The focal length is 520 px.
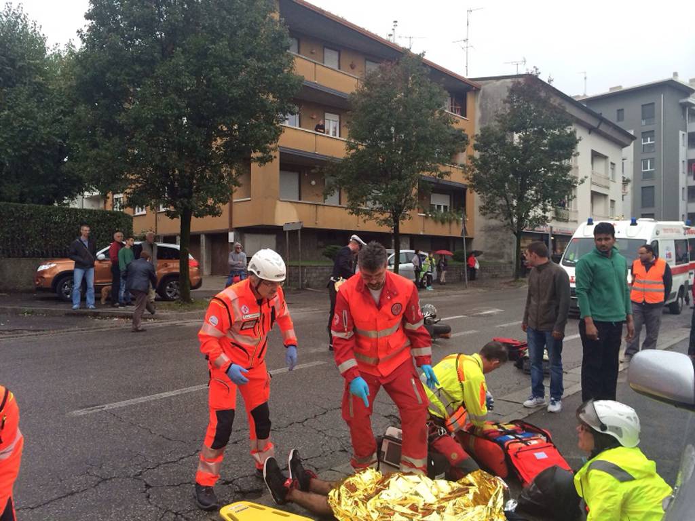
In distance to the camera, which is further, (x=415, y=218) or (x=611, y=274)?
(x=415, y=218)

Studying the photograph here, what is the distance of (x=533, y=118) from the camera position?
26906mm

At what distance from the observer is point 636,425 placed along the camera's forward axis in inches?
113

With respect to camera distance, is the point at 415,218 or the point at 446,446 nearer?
the point at 446,446

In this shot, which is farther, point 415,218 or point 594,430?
point 415,218

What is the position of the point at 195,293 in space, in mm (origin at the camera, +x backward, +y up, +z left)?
(-18203, -1149, 5321)

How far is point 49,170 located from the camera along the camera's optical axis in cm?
1977

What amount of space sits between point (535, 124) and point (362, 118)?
1113cm

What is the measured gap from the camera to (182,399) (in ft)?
19.0

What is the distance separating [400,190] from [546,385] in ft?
47.0

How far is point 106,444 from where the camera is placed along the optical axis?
448 cm

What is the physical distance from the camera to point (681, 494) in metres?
1.73

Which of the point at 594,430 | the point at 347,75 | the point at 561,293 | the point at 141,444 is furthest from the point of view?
the point at 347,75

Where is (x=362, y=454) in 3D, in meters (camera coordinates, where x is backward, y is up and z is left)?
(-3.52, -1.31, -0.10)

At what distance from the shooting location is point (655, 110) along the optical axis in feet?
196

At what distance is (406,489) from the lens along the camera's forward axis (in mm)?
2955

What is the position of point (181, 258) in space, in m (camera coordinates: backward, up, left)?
(-14.49, 0.05, 4.61)

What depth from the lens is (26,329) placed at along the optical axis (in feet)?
35.3

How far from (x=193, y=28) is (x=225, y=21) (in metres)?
0.90

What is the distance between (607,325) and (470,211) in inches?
1240

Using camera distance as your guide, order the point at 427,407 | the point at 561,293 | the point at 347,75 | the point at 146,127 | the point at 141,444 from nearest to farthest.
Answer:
the point at 427,407
the point at 141,444
the point at 561,293
the point at 146,127
the point at 347,75

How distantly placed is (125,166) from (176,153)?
1.33 metres

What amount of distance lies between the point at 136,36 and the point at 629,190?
57.6 metres
